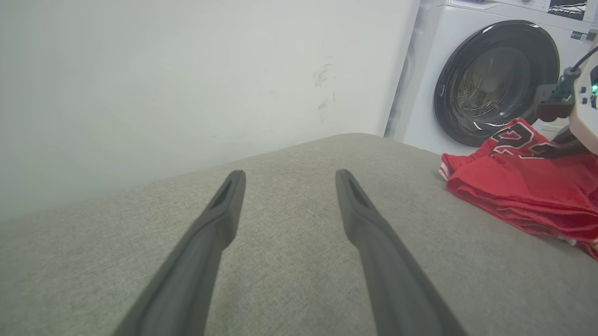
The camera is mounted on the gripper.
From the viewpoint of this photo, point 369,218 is 7.6 cm away.
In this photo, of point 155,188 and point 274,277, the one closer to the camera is point 274,277.
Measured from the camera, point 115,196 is 24.8 cm away.
